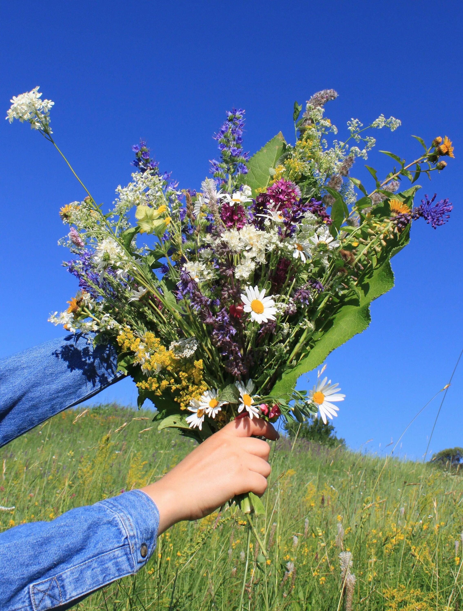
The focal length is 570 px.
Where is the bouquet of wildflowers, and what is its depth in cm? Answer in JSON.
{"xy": [242, 264], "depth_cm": 47.8}
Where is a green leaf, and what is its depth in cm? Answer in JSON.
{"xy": [339, 329], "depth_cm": 49.9}
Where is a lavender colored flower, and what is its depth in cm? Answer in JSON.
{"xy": [230, 149], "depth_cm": 57.0}
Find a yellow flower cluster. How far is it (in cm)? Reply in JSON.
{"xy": [165, 365], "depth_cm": 48.9}
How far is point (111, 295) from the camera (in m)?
0.557
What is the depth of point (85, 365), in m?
0.561
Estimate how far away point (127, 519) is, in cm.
38.2
